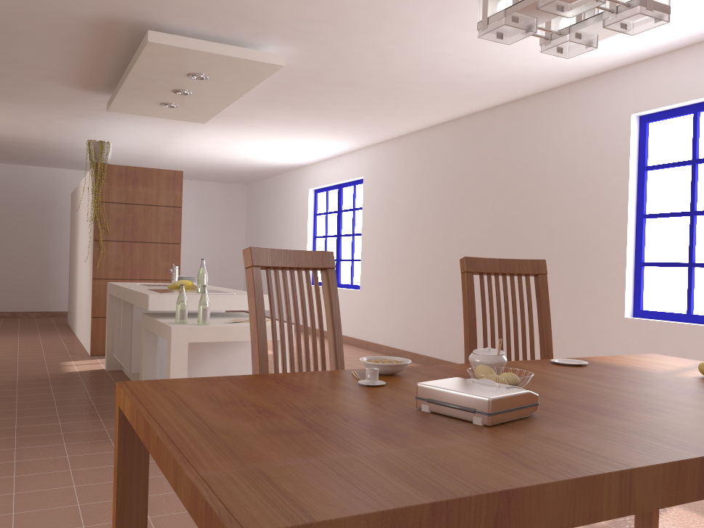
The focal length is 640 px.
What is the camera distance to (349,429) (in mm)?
1093

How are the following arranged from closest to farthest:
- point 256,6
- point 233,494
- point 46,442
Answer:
point 233,494
point 46,442
point 256,6

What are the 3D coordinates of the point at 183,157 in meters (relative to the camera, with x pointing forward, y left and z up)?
(9.20, 2.42, 1.53)

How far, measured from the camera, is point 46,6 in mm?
3812

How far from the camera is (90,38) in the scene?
4356 mm

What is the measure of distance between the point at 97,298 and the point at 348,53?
386 centimetres

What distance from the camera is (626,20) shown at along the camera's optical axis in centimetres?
147

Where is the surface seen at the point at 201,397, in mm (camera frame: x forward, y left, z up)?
(1313, 308, -273)

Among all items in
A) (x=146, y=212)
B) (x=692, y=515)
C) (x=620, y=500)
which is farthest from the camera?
(x=146, y=212)

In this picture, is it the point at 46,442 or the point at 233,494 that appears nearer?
the point at 233,494

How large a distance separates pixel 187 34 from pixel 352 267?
470 cm

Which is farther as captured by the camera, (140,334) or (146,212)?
(146,212)

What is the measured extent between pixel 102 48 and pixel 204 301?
212cm

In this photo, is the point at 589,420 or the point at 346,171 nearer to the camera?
the point at 589,420

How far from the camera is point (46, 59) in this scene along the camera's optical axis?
15.9ft

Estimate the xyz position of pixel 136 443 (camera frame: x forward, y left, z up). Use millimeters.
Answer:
(1429, 481, -401)

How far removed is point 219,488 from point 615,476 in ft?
1.80

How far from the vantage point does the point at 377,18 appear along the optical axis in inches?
152

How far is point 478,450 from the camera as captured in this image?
99 cm

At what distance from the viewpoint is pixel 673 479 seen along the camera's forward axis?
0.96m

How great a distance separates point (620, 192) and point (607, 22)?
3.42 metres

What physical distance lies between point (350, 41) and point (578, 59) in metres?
1.60

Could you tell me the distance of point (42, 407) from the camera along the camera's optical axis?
14.2ft
